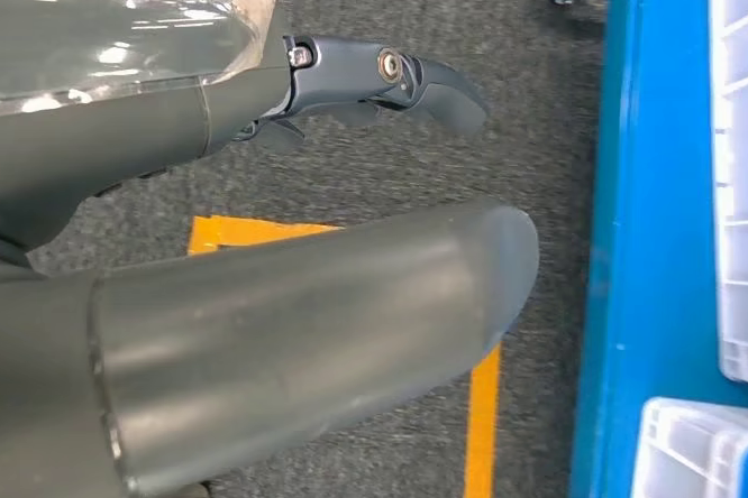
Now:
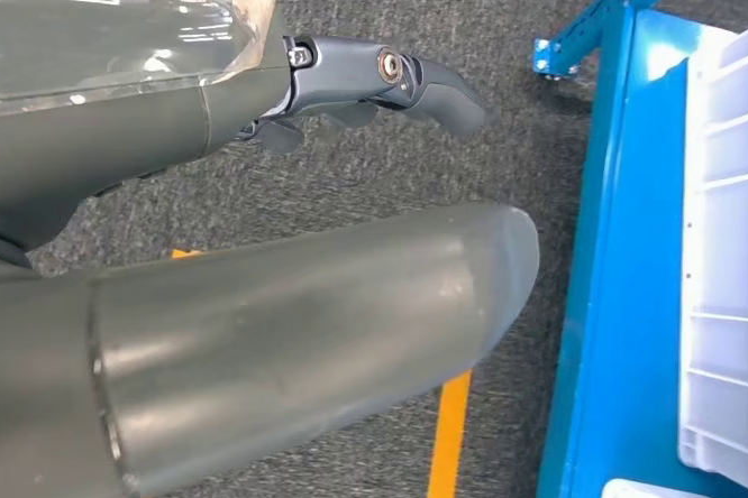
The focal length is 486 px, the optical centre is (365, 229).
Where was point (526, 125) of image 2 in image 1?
[539, 55]
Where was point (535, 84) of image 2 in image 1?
[545, 11]
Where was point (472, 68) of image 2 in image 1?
[478, 2]
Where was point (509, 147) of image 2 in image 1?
[523, 80]
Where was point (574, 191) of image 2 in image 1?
[595, 119]
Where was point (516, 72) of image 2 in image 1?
[524, 0]
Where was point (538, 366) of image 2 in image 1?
[571, 302]
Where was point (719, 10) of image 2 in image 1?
out of view
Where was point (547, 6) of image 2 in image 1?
out of view
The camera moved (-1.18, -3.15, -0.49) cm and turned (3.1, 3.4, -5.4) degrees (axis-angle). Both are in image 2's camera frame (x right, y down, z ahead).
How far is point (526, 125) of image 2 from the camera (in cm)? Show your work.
Match in image 1: (539, 55)
Lens distortion: small
Corrected for the turn = (539, 55) rotated by (-3.1, -3.4, 5.4) degrees = (518, 102)
Shift in y = 102 - 125 = -23 px
Pixels from centre = 102 - 229 = -127 px
Depth = (focal length × move down - pixels from centre × move ahead) / shift = (486 × (-3.15) - (-127) × (-0.49)) / (-23) = (-1530.9 - 62.23) / (-23) = -1593.13 / (-23) = 69.3 cm
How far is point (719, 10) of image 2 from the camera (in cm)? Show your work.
Match in image 1: out of view, so can't triangulate
Depth by eye ≈ 73.4 cm
